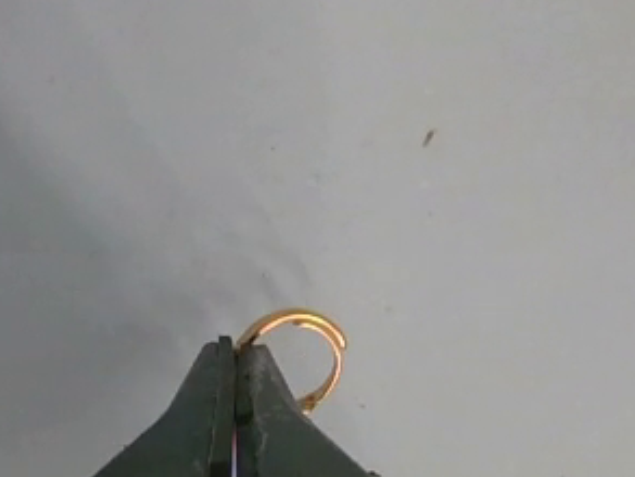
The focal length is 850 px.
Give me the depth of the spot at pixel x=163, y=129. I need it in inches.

6.0 in

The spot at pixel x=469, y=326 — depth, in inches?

6.8 in

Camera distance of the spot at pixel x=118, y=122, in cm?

15.1 cm

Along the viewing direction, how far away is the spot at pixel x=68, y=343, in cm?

16.6 cm

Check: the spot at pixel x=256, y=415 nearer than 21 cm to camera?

Yes

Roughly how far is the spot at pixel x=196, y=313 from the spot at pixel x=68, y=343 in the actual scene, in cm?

2.7 cm

